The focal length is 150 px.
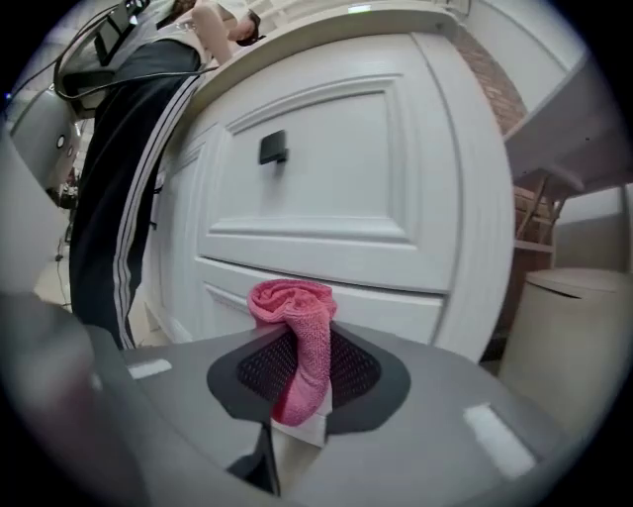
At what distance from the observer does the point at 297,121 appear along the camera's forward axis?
0.410 feet

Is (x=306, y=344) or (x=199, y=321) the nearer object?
(x=306, y=344)

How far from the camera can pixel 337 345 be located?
0.08 meters

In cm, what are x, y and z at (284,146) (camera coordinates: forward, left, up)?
(11.5, 2.9, 9.3)

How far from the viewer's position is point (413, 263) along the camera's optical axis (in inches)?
3.72

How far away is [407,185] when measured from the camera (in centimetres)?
9.3

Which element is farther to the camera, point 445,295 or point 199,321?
point 199,321

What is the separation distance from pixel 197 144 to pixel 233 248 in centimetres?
24.7

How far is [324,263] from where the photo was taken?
0.391 ft

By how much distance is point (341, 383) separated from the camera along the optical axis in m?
0.07

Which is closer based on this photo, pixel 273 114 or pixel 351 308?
pixel 351 308

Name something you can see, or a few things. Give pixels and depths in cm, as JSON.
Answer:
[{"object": "pink cloth", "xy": [315, 347], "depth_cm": 8.6}]

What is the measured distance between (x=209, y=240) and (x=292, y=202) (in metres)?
0.13

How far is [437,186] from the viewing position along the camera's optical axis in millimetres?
84

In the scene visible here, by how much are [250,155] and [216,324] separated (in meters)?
0.23

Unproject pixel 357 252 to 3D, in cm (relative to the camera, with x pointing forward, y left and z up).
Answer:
(10.9, -3.0, 0.0)

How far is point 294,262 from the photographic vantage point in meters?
0.13
